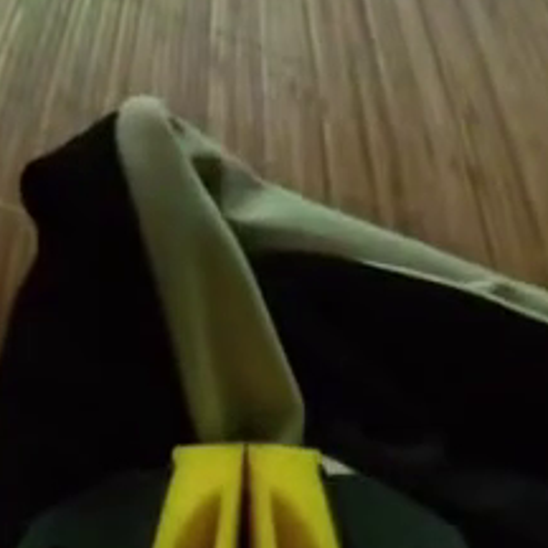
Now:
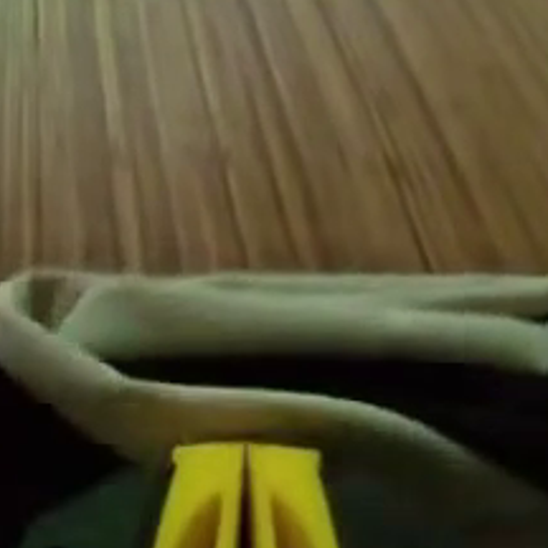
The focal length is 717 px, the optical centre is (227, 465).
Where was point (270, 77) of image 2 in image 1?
[370, 52]
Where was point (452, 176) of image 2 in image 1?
[521, 202]
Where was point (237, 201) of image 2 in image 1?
[329, 146]
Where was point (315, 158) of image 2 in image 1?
[403, 137]
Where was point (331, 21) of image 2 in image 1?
[430, 29]
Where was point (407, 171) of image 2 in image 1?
[483, 181]
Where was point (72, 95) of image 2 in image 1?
out of view
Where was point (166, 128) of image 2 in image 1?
[267, 54]
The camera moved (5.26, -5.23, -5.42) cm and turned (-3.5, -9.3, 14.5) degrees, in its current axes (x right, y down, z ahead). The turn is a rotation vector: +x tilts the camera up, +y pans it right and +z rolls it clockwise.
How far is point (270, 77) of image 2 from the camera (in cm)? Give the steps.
In image 1: (370, 52)
Lens distortion: too large to triangulate
Estimated depth ≈ 41.7 cm
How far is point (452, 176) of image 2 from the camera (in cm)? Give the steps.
In image 1: (521, 202)
Lens distortion: too large to triangulate
Estimated depth ≈ 41.3 cm
